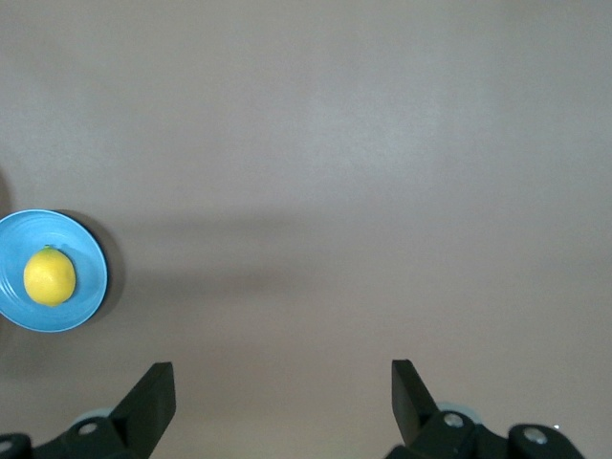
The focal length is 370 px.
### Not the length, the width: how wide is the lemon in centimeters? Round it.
~8cm

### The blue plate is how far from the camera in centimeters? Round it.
~57cm

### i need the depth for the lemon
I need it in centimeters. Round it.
~54cm

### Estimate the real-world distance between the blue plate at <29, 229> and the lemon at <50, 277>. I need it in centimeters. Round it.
~10cm

